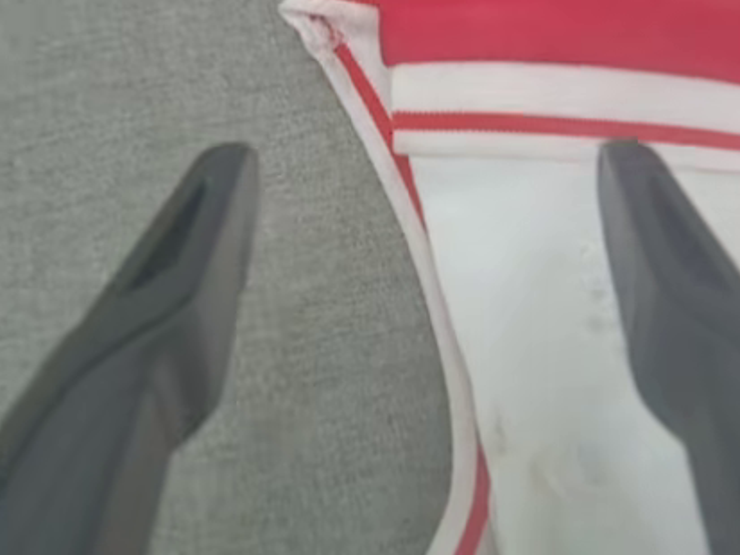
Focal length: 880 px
Work out how far the surface at (687, 124) is from the camera's viewpoint.
a) 0.182 m
b) 0.453 m
c) 0.287 m
a
How far into the scene is the surface at (332, 464), counting from the camera?
a) 0.023 m
b) 0.094 m
c) 0.047 m
d) 0.188 m
d
Which lies at the greater depth: the surface at (568, 185) or the surface at (38, 536)?
a) the surface at (38, 536)
b) the surface at (568, 185)
b
How far does the surface at (430, 298) lie from the point of view of this shot?
a) 0.050 m
b) 0.097 m
c) 0.366 m
d) 0.188 m
d
How far into the scene is the surface at (389, 335), counting from the camera?
a) 2.027 m
b) 0.923 m
c) 0.192 m
d) 0.421 m
c
Camera-to-surface at (165, 27) range?
a) 0.097 m
b) 0.211 m
b
